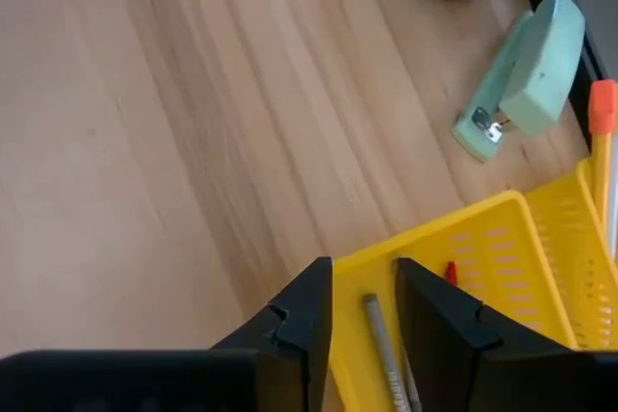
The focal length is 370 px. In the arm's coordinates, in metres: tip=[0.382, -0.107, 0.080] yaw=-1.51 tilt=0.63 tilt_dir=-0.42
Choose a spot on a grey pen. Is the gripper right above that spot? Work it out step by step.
Grey pen: pixel (383, 342)
Where the gripper would land: (299, 274)
Error right in the picture ≈ 0.045 m
Error up in the picture ≈ -0.035 m
Picture right, in the arm's axes = (cos(yaw), sin(yaw)) = (cos(-1.51), sin(-1.51)) = (0.061, -0.998)
Picture up, in the arm's axes = (-sin(yaw), cos(yaw)) = (0.998, 0.061)
Move = error right * picture right + error up * picture up = 0.045 * (0.061, -0.998) + (-0.035) * (0.998, 0.061) = (-0.032, -0.047) m
New position = tip + move = (0.382, -0.107) + (-0.032, -0.047) = (0.350, -0.154) m
Length of the move = sqrt((-0.032)^2 + (-0.047)^2) = 0.057 m
Lined up (within 0.02 m)? 0.057 >= 0.02, so no
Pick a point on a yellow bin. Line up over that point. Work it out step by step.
Yellow bin: pixel (507, 263)
Where the gripper would land: (299, 274)
Error right in the picture ≈ 0.101 m
Error up in the picture ≈ 0.006 m
Picture right, in the arm's axes = (cos(yaw), sin(yaw)) = (cos(-1.51), sin(-1.51)) = (0.061, -0.998)
Picture up, in the arm's axes = (-sin(yaw), cos(yaw)) = (0.998, 0.061)
Move = error right * picture right + error up * picture up = 0.101 * (0.061, -0.998) + 0.006 * (0.998, 0.061) = (0.012, -0.100) m
New position = tip + move = (0.382, -0.107) + (0.012, -0.100) = (0.394, -0.207) m
Length of the move = sqrt(0.012^2 + (-0.100)^2) = 0.101 m
Lined up before the move (within 0.02 m)? 0.101 >= 0.02, so no
